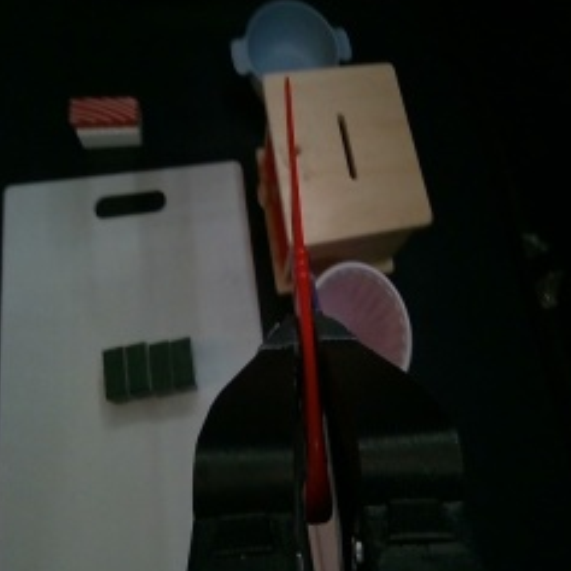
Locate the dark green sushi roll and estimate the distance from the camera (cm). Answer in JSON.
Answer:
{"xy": [150, 367], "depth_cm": 37.6}

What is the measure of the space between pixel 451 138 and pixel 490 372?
255 millimetres

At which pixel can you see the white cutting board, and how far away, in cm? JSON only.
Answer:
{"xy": [73, 271], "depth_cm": 41.8}

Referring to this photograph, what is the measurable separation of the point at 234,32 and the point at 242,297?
0.291 metres

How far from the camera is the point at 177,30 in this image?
0.515 meters

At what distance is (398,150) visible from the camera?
0.394 m

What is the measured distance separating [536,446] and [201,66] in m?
0.564

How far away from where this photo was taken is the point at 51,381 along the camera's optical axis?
1.275ft

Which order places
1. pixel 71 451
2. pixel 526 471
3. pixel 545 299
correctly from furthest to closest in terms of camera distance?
1. pixel 545 299
2. pixel 526 471
3. pixel 71 451

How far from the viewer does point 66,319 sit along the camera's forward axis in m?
0.406

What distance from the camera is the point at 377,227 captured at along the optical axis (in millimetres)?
371

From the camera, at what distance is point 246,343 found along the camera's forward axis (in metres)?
0.430

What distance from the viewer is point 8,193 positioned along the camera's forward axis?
1.402 feet

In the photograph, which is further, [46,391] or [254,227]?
[254,227]

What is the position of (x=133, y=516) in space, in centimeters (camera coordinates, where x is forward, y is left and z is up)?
(37.1, 15.1, -17.3)

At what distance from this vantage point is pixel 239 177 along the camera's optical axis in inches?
18.77

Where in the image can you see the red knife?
(297,234)

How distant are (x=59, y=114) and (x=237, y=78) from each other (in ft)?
0.739

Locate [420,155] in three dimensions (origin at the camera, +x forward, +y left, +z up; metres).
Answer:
(0.532, -0.191, 0.138)

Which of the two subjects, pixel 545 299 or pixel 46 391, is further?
pixel 545 299
